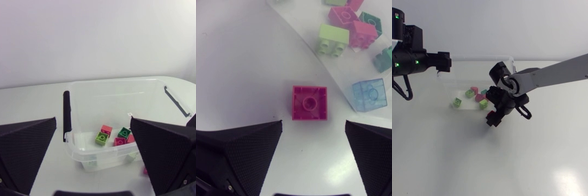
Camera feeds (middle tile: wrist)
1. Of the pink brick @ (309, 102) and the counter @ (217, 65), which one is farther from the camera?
The counter.
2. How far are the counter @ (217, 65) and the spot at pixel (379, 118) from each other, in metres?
0.23 m.
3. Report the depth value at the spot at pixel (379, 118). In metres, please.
0.13 m.
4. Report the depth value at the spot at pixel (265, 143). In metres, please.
0.09 m.
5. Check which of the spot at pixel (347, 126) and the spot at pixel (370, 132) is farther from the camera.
The spot at pixel (347, 126).
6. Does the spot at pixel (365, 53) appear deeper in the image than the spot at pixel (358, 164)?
Yes.
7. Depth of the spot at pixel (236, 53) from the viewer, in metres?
0.14 m.
